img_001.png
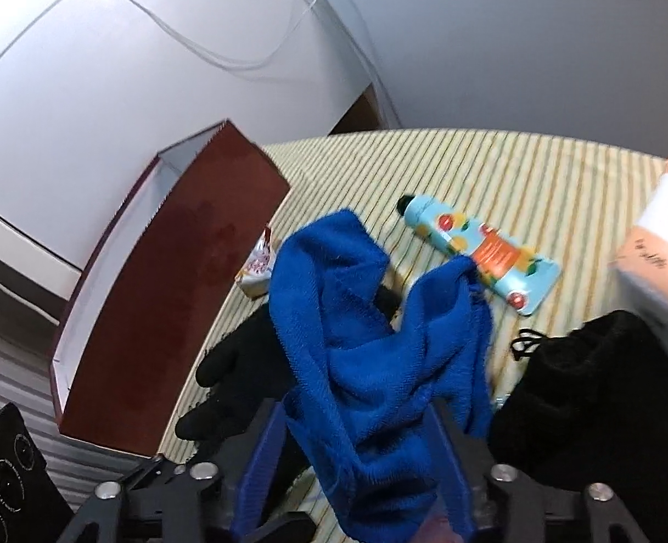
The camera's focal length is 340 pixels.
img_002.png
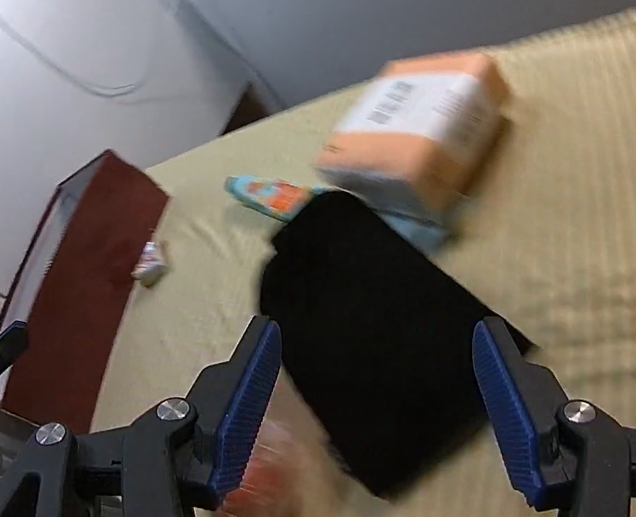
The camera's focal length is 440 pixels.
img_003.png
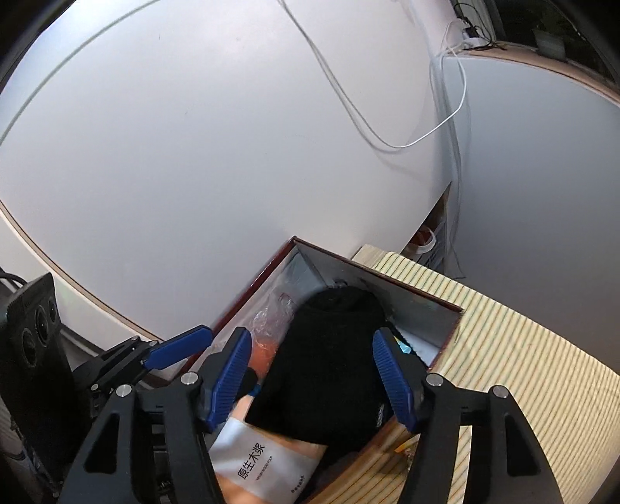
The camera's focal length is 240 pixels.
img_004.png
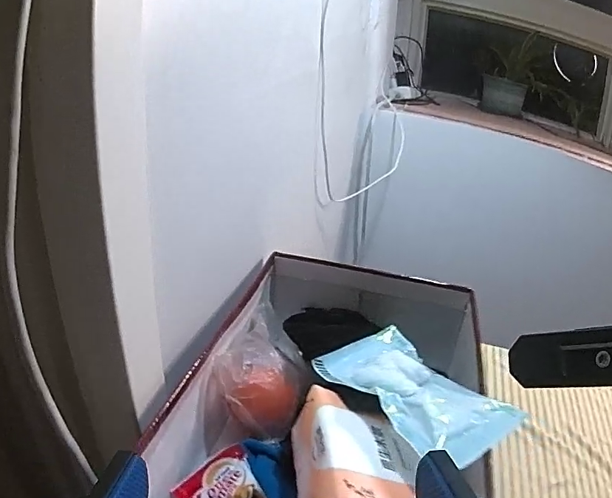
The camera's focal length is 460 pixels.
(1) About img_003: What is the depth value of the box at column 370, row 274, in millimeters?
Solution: 188mm
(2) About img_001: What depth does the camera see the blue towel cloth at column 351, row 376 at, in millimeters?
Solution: 140mm
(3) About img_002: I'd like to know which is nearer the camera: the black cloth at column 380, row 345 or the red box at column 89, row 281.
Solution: the black cloth
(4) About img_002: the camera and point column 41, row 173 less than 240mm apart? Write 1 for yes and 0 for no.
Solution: 0
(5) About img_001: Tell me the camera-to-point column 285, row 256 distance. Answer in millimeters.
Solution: 182mm
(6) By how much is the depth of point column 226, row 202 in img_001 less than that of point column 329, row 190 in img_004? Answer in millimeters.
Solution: 342mm
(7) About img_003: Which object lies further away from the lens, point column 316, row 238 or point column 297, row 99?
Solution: point column 316, row 238
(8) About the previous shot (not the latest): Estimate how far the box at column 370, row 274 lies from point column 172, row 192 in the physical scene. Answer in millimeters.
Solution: 176mm
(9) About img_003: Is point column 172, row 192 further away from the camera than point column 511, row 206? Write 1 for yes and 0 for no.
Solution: 0
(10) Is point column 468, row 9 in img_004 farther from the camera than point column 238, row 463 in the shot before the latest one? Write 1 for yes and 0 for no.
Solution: 1
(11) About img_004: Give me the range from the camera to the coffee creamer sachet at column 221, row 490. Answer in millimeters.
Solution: 258mm
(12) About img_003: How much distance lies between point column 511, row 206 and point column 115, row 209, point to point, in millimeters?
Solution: 683mm
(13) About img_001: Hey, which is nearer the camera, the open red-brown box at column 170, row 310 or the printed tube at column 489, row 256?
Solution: the printed tube
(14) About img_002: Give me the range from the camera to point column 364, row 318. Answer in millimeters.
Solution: 214mm
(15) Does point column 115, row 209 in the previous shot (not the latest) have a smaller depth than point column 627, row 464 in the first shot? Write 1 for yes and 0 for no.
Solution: 0
